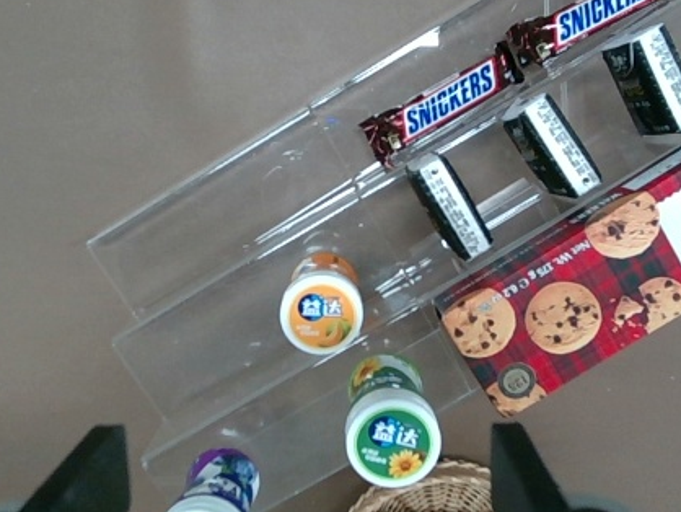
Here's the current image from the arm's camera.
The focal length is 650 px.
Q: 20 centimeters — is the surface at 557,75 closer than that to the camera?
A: no
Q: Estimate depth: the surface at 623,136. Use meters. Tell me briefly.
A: The estimated depth of the surface at 623,136 from the camera is 0.556 meters.
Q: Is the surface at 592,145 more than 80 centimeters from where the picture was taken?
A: no
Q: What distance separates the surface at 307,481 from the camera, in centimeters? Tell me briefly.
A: From the viewpoint of this photo, the surface at 307,481 is 54.1 centimeters away.
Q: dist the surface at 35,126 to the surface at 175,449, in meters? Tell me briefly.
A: As the crow flies, the surface at 35,126 to the surface at 175,449 is 0.301 meters.
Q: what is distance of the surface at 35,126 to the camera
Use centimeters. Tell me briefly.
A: The camera is separated from the surface at 35,126 by 56.7 centimeters.
